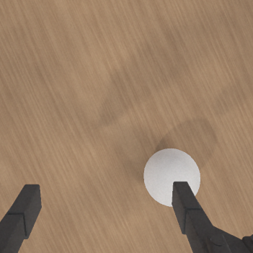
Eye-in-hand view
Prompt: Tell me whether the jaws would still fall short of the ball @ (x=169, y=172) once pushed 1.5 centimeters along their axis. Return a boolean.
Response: true

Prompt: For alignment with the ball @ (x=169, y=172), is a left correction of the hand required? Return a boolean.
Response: false

